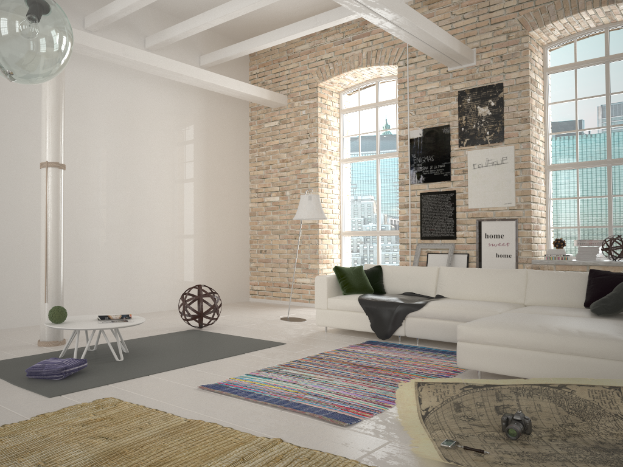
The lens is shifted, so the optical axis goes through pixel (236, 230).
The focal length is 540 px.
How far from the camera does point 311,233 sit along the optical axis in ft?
29.9

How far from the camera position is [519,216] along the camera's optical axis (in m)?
6.91

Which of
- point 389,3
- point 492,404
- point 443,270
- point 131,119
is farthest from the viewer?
point 131,119

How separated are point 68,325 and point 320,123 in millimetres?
5892

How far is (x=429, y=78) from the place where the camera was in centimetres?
775

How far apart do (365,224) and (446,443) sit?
21.7 feet

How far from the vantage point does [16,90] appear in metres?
6.93

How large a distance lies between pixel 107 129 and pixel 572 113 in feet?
20.8

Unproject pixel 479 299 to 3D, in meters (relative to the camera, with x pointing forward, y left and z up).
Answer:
(5.89, -2.63, -0.75)

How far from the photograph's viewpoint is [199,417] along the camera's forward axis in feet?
10.8

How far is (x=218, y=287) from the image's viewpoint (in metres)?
9.47

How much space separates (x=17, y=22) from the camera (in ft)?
8.80

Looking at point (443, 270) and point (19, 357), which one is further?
point (443, 270)

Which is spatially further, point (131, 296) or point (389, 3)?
point (131, 296)

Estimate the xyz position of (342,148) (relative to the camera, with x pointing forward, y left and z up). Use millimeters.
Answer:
(9518, -1862, 1441)

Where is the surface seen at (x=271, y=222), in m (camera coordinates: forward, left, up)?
(9.74, -0.62, 0.15)

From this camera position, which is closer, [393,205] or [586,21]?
[586,21]

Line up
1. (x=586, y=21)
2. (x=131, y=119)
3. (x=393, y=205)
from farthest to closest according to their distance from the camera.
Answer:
(x=393, y=205), (x=131, y=119), (x=586, y=21)

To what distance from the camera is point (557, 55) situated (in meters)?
7.25

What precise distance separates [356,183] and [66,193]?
480 centimetres

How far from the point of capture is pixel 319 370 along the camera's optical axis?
14.7 feet

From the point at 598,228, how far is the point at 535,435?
5.08 metres

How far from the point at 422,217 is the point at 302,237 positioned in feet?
7.12
